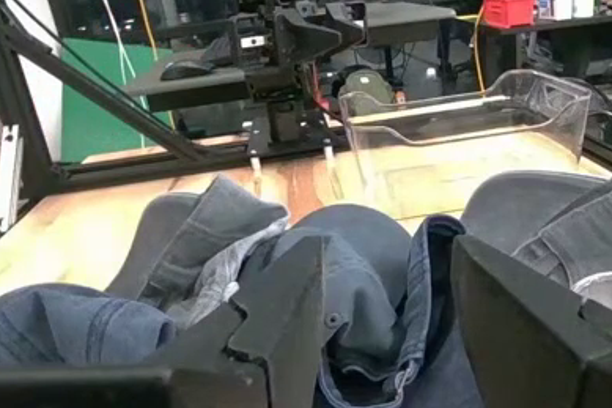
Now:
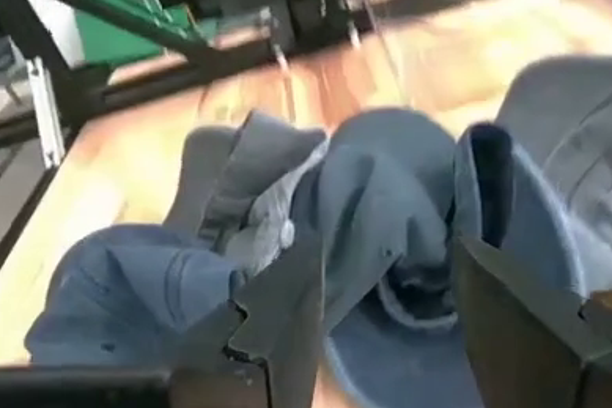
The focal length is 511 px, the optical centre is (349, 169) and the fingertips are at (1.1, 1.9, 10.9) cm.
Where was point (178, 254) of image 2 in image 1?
[111, 302]
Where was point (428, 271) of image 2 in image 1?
[372, 358]
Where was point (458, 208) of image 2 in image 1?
[410, 295]
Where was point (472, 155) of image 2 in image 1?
[427, 244]
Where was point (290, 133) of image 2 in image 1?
[252, 204]
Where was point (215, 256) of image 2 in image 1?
[150, 307]
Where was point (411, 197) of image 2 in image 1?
[363, 271]
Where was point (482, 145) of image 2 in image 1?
[438, 240]
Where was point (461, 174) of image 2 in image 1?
[415, 260]
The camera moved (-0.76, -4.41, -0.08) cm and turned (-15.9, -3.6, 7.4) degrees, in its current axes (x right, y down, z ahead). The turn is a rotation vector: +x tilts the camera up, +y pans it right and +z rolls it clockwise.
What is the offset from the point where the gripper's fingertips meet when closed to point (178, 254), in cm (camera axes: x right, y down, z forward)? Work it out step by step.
Match in image 1: (111, 302)
Lens distortion: small
Corrected for the turn = (111, 302) rotated by (15.9, 3.6, -7.4) degrees = (166, 182)
Shift in y = 182 - 254 = -72 px
Pixels from centre = 182 - 169 = 13 px
Depth = (focal length * move down - pixels from centre * move ahead) / shift = (511 * (-4.41) - 13 * (-0.08)) / (-72) = (-2253.51 - (-1.04)) / (-72) = -2252.47 / (-72) = 31.3 cm
Right of the camera = (x - centre x) * depth / focal length = (178 - 349) * 31.3 / 511 = -10.5 cm
Down from the camera = (y - centre y) * depth / focal length = (254 - 169) * 31.3 / 511 = 5.2 cm
From the fingertips = (right, down, depth) - fingertips = (-10.5, 5.2, 31.3) - (1.1, 1.9, 10.9) = (-11.6, 3.3, 20.4) cm
If I closed now, would that point be between the fingertips? no
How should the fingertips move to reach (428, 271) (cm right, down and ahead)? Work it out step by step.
Match in image 1: (372, 358)
Lens distortion: small
Corrected for the turn = (372, 358) rotated by (15.9, 3.6, -7.4) degrees = (416, 203)
Shift in y = 203 - 271 = -68 px
Pixels from centre = 203 - 169 = 34 px
Depth = (focal length * move down - pixels from centre * move ahead) / shift = (511 * (-4.41) - 34 * (-0.08)) / (-68) = (-2253.51 - (-2.72)) / (-68) = -2250.79 / (-68) = 33.1 cm
Right of the camera = (x - centre x) * depth / focal length = (428 - 349) * 33.1 / 511 = 5.1 cm
Down from the camera = (y - centre y) * depth / focal length = (271 - 169) * 33.1 / 511 = 6.6 cm
From the fingertips = (right, down, depth) - fingertips = (5.1, 6.6, 33.1) - (1.1, 1.9, 10.9) = (4.0, 4.7, 22.2) cm
If I closed now, would that point be between the fingertips? no
